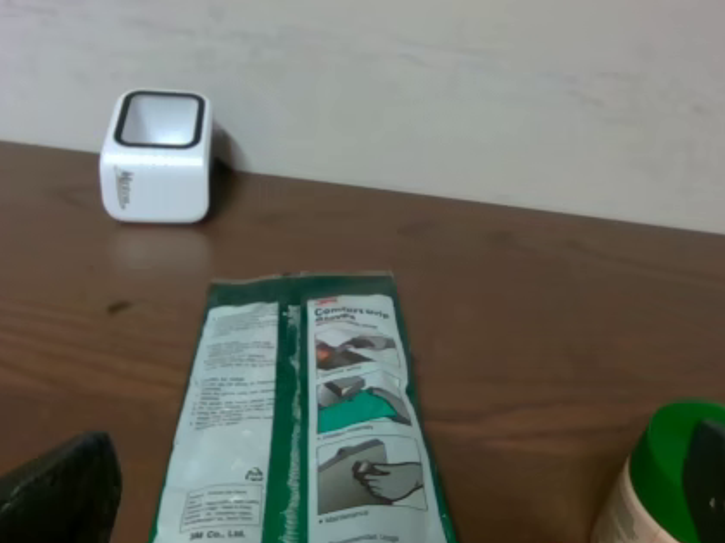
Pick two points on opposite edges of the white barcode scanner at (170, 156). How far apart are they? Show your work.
Real size ≈ 8.8 cm
Opposite edges: (100, 153), (209, 159)
Size in the image = √((209 - 100)² + (159 - 153)²) = 109 px
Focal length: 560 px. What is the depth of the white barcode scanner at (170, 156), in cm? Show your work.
Distance = focal length × real size / size in the image = 560 × 8.8 / 109 = 45.2 cm
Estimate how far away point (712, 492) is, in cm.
8.2
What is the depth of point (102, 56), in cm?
57.0
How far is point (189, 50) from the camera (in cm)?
56.3
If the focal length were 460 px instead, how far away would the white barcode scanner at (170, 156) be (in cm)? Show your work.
Distance = focal length × real size / size in the image = 460 × 8.8 / 109 = 37.1 cm
